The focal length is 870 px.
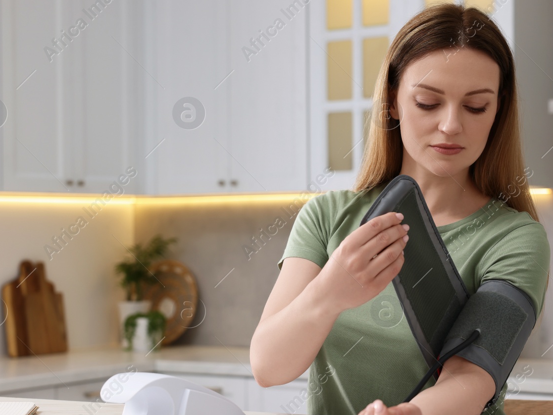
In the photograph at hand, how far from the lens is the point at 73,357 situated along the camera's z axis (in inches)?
123

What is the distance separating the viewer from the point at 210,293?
3502mm

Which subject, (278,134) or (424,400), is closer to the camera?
(424,400)

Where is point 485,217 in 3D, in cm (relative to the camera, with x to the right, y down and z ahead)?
(29, 1, 120)

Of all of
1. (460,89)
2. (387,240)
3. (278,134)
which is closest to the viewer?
(387,240)

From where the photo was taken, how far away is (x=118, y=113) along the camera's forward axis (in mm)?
3255

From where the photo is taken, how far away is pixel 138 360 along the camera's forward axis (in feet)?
10.1

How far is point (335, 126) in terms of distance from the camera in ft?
9.68

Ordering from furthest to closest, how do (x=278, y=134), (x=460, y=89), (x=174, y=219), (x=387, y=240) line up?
1. (x=174, y=219)
2. (x=278, y=134)
3. (x=460, y=89)
4. (x=387, y=240)

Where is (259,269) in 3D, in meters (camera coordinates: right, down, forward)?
(-0.07, 0.24, 3.41)

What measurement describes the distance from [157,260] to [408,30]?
8.28 ft

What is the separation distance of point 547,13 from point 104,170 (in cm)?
164

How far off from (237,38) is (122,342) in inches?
51.7

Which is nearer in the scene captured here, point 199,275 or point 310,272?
point 310,272

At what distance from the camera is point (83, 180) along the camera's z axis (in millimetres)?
3096

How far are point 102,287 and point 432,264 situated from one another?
271 centimetres

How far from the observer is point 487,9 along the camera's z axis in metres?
2.67

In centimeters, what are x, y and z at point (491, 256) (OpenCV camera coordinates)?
(28, 6, 111)

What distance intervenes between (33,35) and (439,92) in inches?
83.8

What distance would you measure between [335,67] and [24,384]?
4.68 feet

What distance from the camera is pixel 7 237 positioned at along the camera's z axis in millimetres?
3118

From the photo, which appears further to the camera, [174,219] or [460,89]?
[174,219]

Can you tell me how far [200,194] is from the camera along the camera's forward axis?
3.21m
